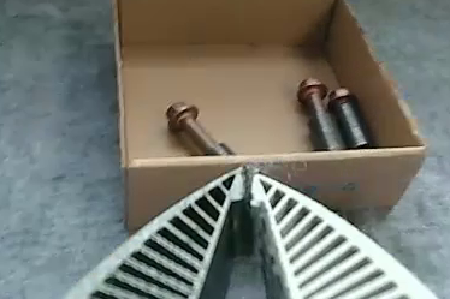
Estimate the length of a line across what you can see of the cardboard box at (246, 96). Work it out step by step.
Actual size: about 16.9 cm
Edges: (119, 106), (393, 86)
Size in pixels = sqrt((393 - 119)^2 + (106 - 86)^2) = 275 px
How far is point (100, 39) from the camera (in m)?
0.383
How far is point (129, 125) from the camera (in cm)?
32.6
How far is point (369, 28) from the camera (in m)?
0.450
